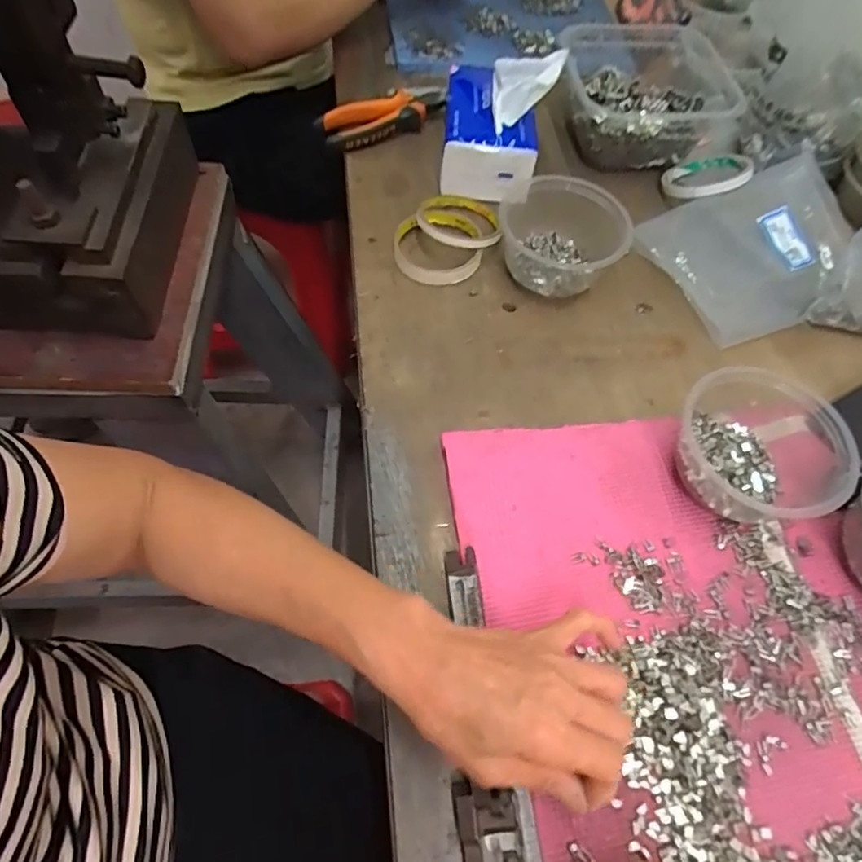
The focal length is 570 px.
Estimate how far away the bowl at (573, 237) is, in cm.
52.8
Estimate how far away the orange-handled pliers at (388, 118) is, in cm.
62.8
